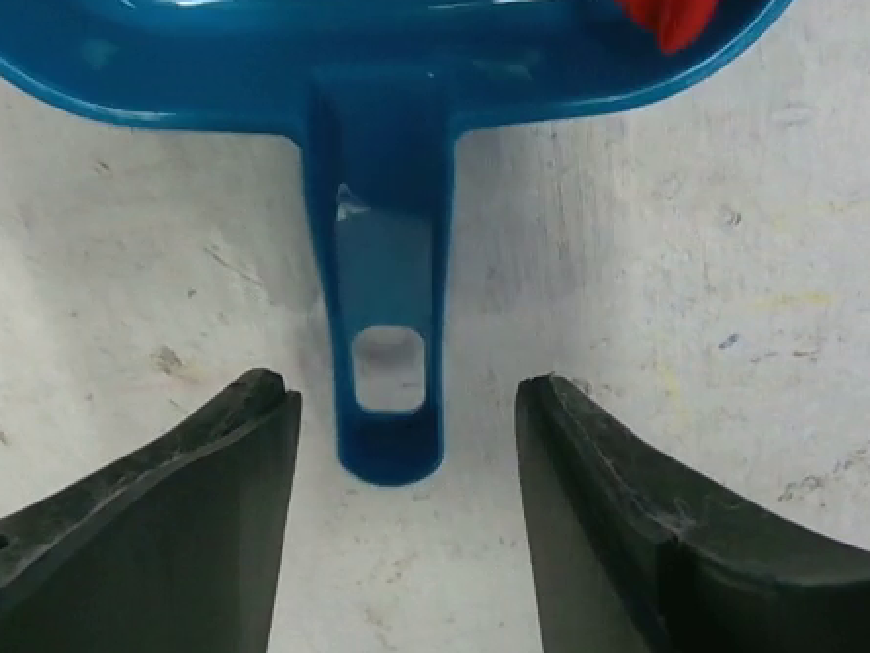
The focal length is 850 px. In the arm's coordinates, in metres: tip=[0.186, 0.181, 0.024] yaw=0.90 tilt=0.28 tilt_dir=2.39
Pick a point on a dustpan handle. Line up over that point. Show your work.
Dustpan handle: pixel (390, 264)
Going straight down, the gripper lands at: (402, 348)
Gap right in the picture ≈ -0.002 m
Gap up in the picture ≈ 0.025 m
Picture right, in the arm's axes = (cos(yaw), sin(yaw)) = (cos(0.90), sin(0.90)) = (0.622, 0.783)
Picture up, in the arm's axes = (-sin(yaw), cos(yaw)) = (-0.783, 0.622)
Move = gap right × picture right + gap up × picture up = -0.002 × (0.622, 0.783) + 0.025 × (-0.783, 0.622) = (-0.021, 0.014) m
Goal = tip + move = (0.186, 0.181) + (-0.021, 0.014) = (0.165, 0.195) m
Distance to move = √((-0.021)² + 0.014²) = 0.025 m
Lined up already (within 0.02 m)? 0.025 ≥ 0.02, so no
